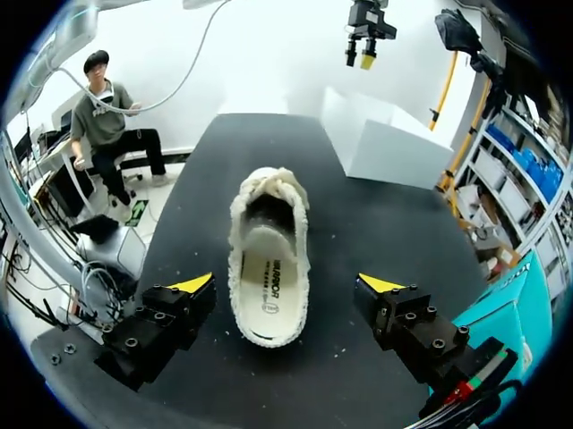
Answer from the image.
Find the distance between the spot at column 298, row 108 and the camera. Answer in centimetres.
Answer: 138.3
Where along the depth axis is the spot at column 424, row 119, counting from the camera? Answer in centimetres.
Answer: 139.1
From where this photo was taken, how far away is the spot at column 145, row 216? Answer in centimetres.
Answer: 114.8
